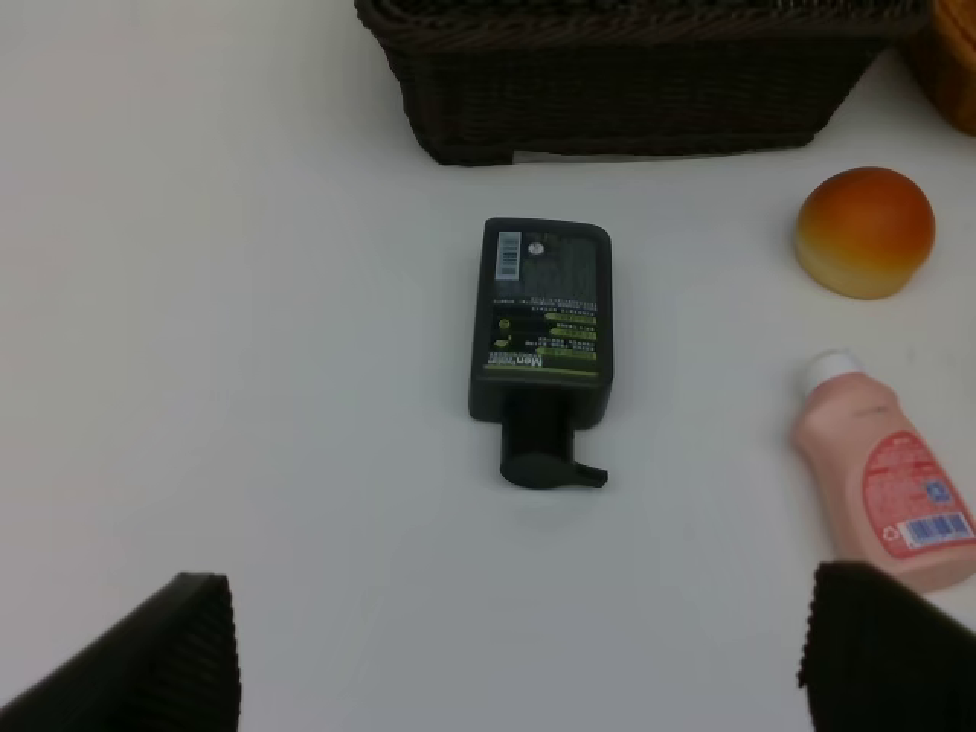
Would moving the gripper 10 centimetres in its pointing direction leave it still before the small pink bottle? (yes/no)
Yes.
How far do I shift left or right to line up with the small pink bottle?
Right: 15.9 centimetres.
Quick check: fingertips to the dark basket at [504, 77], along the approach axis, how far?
38.8 centimetres.
